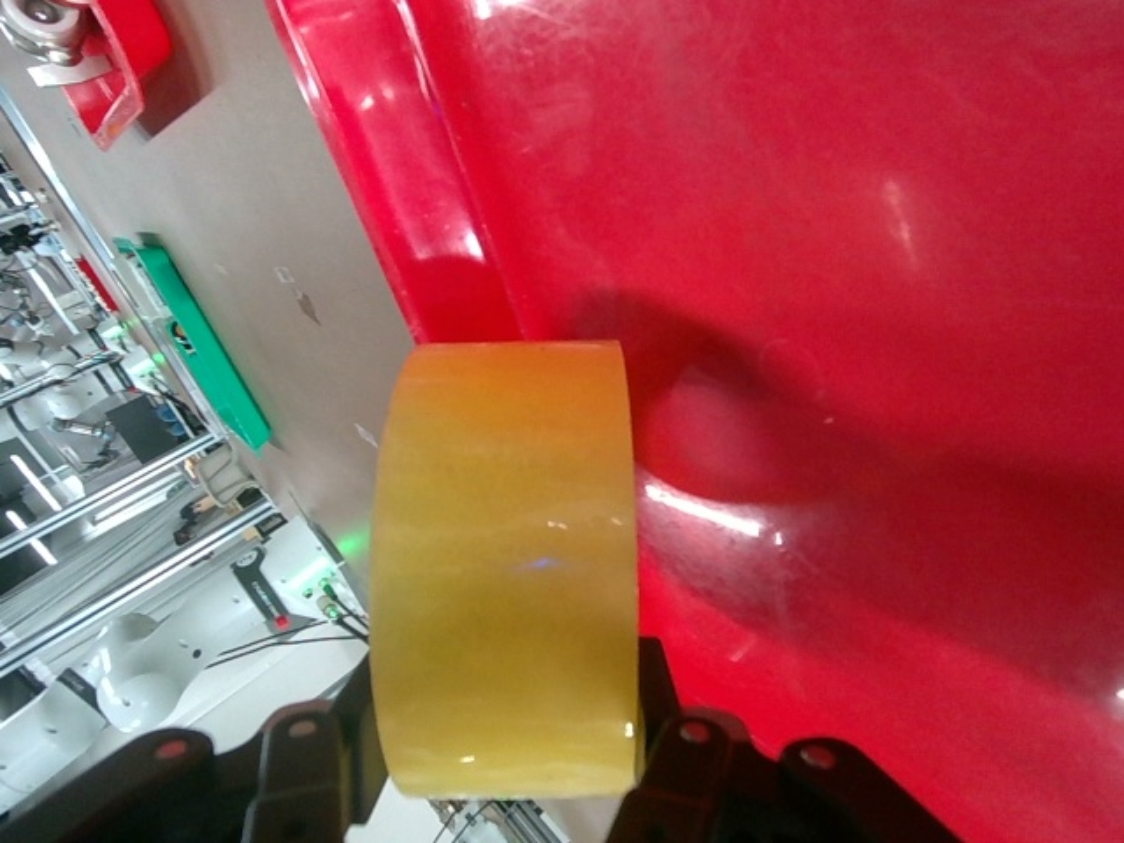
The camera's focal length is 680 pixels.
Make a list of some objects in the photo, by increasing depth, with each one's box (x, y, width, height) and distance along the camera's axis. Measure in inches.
- red plastic bin: [269, 0, 855, 843], 4.9 in
- green plastic object: [114, 237, 156, 216], 35.0 in

